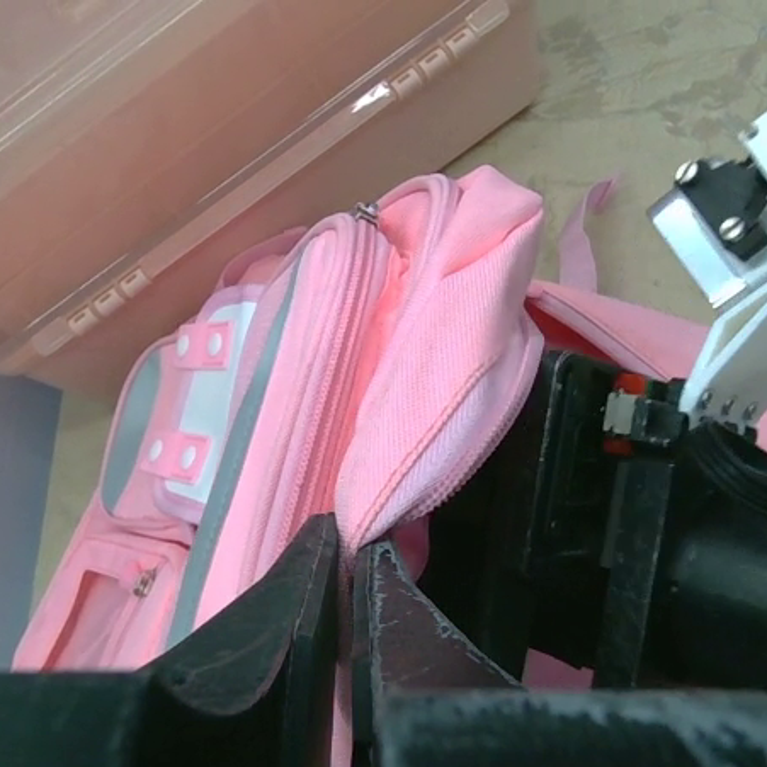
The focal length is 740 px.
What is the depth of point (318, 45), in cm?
39.7
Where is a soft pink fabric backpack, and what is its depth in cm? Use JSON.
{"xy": [327, 398], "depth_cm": 17.8}
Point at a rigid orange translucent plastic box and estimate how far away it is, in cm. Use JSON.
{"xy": [80, 143], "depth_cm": 37.6}
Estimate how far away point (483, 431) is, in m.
0.151
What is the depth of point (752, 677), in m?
0.167
